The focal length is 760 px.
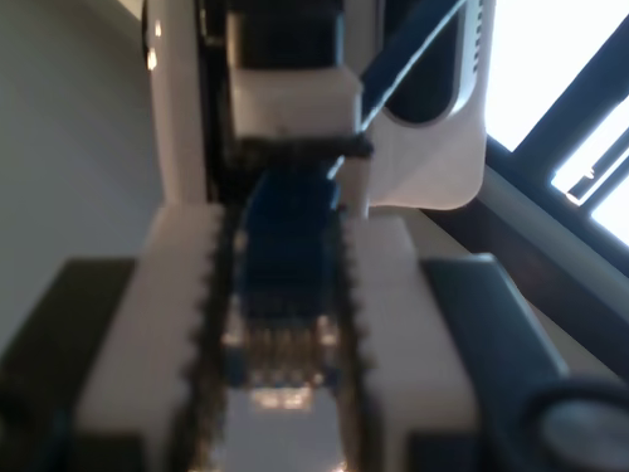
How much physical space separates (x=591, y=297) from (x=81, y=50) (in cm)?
175.3

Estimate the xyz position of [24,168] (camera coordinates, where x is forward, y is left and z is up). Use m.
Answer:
(2.228, 0.848, 0.199)

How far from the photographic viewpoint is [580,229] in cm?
258.8

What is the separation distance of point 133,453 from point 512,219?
245.0 cm

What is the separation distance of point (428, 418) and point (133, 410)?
2.9 cm

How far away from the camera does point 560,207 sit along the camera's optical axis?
8.520ft

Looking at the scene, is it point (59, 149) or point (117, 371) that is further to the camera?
point (59, 149)

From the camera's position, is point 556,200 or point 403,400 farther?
point 556,200

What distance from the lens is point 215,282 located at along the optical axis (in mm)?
99

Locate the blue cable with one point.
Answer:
[289,220]

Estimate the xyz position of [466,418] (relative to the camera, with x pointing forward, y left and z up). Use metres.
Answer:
(0.073, -0.014, -0.017)

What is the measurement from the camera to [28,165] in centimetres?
223.4

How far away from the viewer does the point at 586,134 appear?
2563 millimetres

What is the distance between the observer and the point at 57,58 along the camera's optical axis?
7.780 feet

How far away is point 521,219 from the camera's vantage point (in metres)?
2.452

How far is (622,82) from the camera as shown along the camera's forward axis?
8.191 ft

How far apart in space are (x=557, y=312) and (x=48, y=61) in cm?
179.4

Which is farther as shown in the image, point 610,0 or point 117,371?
point 610,0
